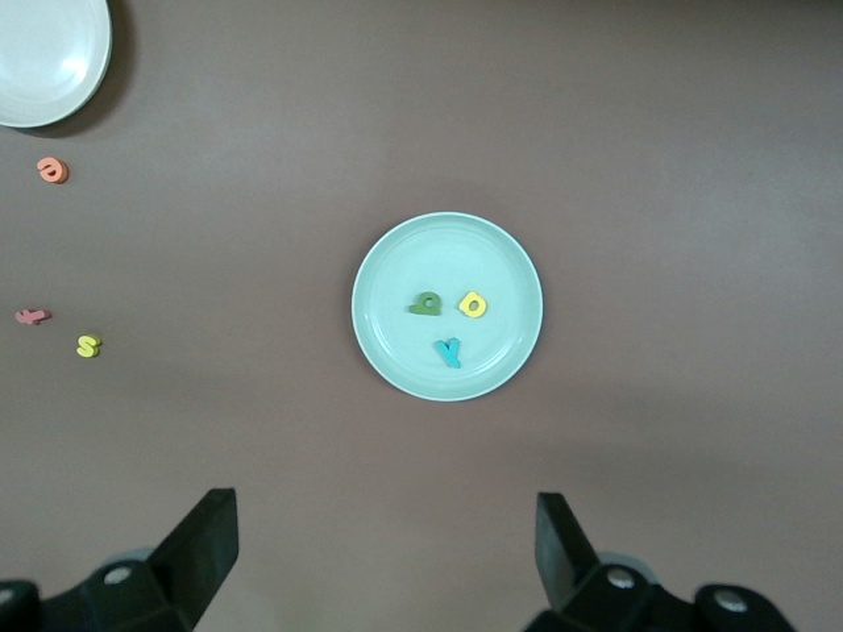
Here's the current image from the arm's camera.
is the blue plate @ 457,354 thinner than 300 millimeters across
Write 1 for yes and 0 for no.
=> 1
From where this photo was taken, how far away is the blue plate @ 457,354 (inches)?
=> That's 21.9 inches.
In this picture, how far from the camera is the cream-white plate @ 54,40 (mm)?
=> I'd say 520 millimeters.
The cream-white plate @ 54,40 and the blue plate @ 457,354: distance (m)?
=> ~0.530 meters
